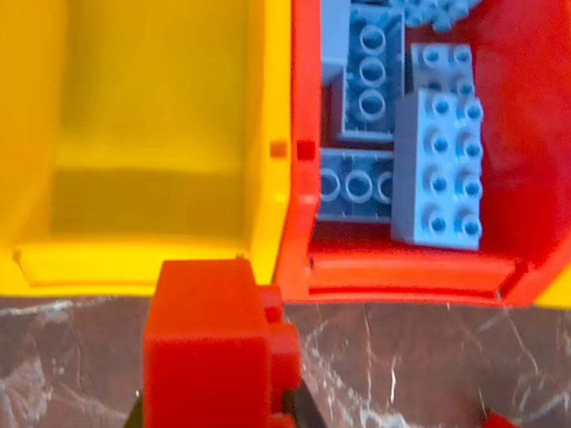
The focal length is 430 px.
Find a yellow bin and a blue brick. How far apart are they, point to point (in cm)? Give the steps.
Yellow bin: pixel (114, 163), depth ≈ 22.7 cm
Blue brick: pixel (354, 171), depth ≈ 20.9 cm
Offset in the image plane ≈ 12.0 cm
Depth offset = 22.7 - 20.9 = 1.8 cm
Total distance = sqrt(offset in the image plane^2 + depth offset^2) = sqrt(12.0^2 + 1.8^2) = 12.1 cm
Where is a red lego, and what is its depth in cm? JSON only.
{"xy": [221, 353], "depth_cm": 5.9}
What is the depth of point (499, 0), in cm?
21.2
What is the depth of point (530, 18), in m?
0.191
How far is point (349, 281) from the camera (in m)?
0.191
